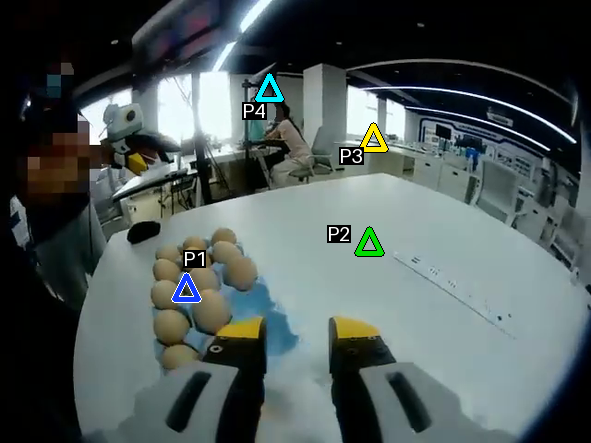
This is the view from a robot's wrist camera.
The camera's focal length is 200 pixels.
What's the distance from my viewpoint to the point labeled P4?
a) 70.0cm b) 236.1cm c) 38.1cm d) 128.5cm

d)

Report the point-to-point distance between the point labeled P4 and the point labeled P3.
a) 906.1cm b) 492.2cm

b)

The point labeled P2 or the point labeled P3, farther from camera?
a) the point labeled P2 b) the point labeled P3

b)

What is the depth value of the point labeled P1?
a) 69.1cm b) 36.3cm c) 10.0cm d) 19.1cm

d)

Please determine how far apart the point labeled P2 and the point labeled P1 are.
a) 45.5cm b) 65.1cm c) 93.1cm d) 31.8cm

d)

